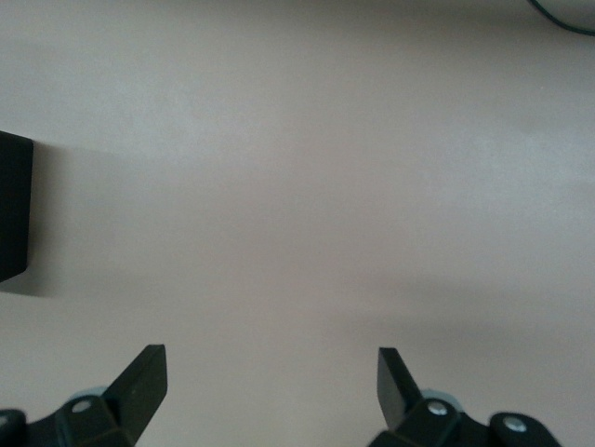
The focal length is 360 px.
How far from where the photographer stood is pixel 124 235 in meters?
0.58

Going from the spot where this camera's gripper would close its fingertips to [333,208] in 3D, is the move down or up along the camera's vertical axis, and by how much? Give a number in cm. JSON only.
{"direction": "up", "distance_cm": 8.6}

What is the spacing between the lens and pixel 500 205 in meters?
0.56

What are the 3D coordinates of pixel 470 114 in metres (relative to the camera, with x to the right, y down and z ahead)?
(0.265, -0.171, 0.553)

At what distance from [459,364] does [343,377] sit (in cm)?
19.3

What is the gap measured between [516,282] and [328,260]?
1.001 feet

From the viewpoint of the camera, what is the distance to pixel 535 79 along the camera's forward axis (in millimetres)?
546

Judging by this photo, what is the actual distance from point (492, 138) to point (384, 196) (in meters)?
0.19

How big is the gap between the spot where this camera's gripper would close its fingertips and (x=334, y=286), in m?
0.43

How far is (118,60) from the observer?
558mm

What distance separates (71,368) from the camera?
0.61 meters

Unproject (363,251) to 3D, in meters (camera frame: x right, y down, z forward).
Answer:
(0.103, 0.043, 0.577)

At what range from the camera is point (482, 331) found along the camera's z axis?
1.916 feet

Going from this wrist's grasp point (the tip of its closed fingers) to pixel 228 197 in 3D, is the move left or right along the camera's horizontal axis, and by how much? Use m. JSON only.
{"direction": "left", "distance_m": 0.103}

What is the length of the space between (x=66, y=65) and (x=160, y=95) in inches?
6.14

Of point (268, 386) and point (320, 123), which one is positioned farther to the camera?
point (268, 386)

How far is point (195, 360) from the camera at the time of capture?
0.60m

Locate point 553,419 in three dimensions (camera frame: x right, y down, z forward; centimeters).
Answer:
(42.2, 32.3, 59.3)

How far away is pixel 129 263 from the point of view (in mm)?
588

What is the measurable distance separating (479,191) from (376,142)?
7.09 inches

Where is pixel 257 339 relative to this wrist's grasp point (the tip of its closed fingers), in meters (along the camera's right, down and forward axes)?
(-0.059, 0.129, 0.431)

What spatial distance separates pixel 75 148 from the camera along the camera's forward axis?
0.57 m

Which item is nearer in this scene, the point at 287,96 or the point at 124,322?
the point at 287,96

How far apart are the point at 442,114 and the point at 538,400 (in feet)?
1.63
